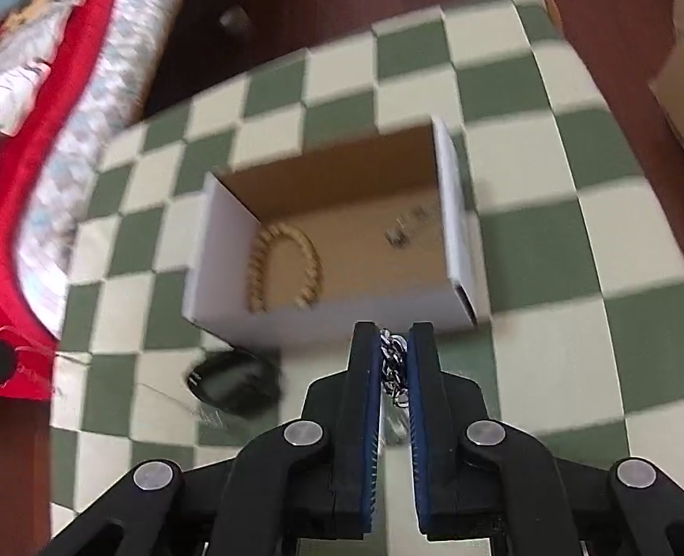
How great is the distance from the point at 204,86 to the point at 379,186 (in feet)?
3.805

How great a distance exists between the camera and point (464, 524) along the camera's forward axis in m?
0.065

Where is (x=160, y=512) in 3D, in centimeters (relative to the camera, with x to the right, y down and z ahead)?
(-2.6, 3.4, 6.1)

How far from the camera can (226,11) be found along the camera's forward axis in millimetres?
1488

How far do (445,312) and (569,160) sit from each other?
154mm

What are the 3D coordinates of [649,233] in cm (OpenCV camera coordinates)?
(20.5, -2.5, 27.8)

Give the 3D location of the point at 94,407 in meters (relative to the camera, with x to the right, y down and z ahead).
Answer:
(-0.234, 0.127, 0.407)

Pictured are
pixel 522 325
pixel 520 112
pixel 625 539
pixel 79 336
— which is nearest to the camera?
pixel 625 539

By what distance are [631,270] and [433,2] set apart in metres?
1.089

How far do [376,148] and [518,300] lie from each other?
0.462ft

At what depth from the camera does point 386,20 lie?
1.137 m

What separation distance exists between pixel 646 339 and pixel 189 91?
1.399 meters

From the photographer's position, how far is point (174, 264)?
1.424 ft

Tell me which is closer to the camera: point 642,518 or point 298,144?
point 642,518

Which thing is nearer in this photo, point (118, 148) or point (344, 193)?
point (344, 193)

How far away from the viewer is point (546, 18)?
38.5 cm

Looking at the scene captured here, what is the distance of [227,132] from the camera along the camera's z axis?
0.482m

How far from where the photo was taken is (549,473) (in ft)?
0.204

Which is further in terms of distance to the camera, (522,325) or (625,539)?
(522,325)

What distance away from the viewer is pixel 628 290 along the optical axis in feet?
0.892

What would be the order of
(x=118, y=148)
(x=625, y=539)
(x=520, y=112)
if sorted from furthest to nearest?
(x=118, y=148) > (x=520, y=112) > (x=625, y=539)

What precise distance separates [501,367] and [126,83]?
706 millimetres

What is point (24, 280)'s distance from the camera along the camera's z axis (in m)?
0.511
